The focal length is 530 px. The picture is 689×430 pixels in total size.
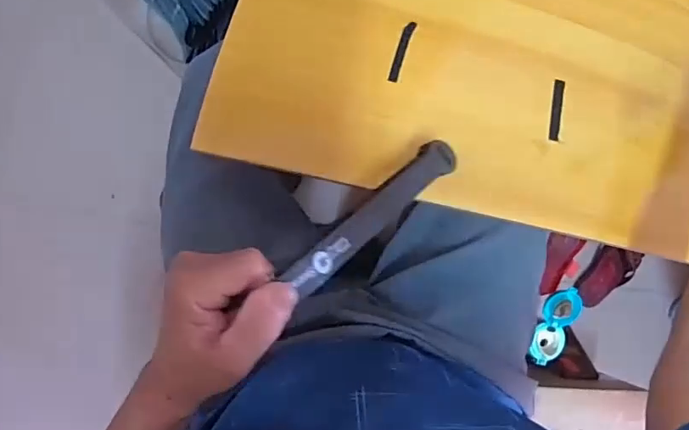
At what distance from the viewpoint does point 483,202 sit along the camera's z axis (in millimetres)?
449

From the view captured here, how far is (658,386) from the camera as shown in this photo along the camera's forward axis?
333 mm

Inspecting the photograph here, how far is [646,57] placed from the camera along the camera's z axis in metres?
0.461

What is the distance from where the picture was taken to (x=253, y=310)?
11.33 inches

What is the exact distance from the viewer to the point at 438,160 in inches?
15.80

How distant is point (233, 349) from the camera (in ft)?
0.945
